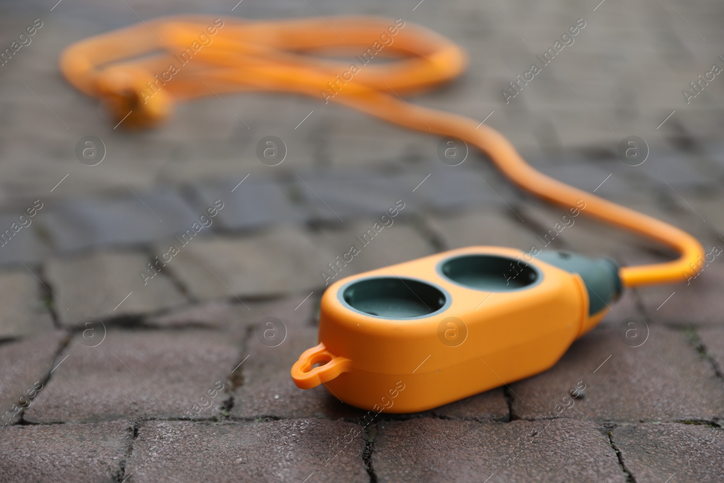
Would you mind estimating how wide the orange socket block is, in centimetres? Round it. Reply in plain English.
Answer: To grasp the orange socket block, the gripper must open about 6 centimeters.
How far apart, point to point, are the cracked paving stone near x=137, y=376 and the orange socket block near x=445, y=327, in centimetres? Round it. Reply in plain English.
Answer: The distance from the cracked paving stone near x=137, y=376 to the orange socket block near x=445, y=327 is 16 centimeters.
